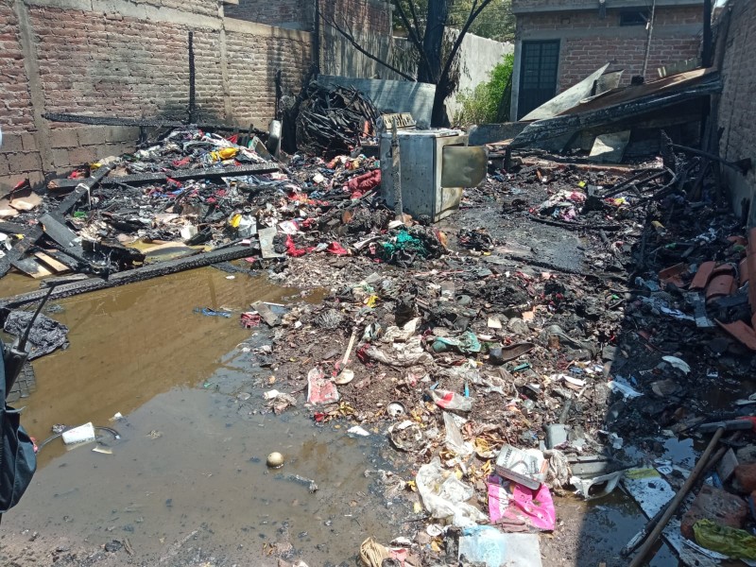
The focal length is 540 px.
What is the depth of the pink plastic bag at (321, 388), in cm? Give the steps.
Edges: (316, 367), (316, 405)
Real span: about 27.9 cm
Span in pixels = 405 - 367 = 38 px
Distance = focal length * real span / span in pixels = 540 * 27.9 / 38 = 396.5 cm
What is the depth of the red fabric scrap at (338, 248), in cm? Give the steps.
Edges: (327, 246), (349, 253)
Real span: about 29.7 cm
Span in pixels = sqrt((349 - 327)^2 + (253 - 246)^2) = 23 px
Distance = focal length * real span / span in pixels = 540 * 29.7 / 23 = 697.3 cm
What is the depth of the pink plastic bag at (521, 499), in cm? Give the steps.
Edges: (487, 502), (553, 502)
Real span: about 35.6 cm
Span in pixels = 553 - 487 = 66 px
Distance = focal length * real span / span in pixels = 540 * 35.6 / 66 = 291.3 cm
